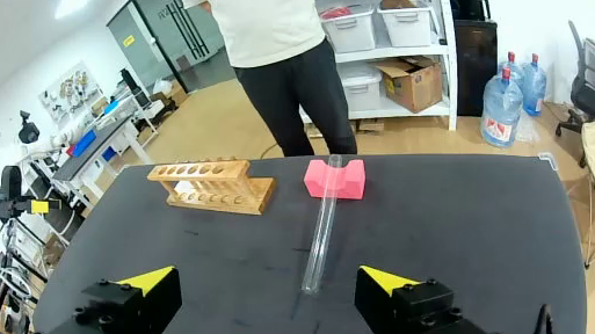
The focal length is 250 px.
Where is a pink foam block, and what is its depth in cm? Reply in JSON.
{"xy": [349, 181], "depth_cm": 32.0}
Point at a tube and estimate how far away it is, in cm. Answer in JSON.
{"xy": [323, 230], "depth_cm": 31.2}
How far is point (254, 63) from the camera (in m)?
0.710
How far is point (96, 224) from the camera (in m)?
0.582
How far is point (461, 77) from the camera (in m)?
1.120
